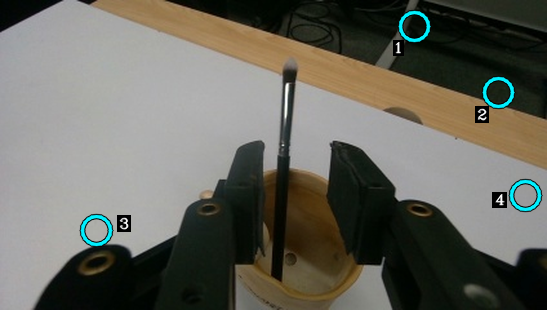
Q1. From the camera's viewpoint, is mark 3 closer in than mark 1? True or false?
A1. true

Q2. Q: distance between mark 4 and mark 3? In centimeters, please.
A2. approx. 36.4 centimeters

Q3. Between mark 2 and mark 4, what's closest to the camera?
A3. mark 4

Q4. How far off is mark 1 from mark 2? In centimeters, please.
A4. approx. 58.8 centimeters

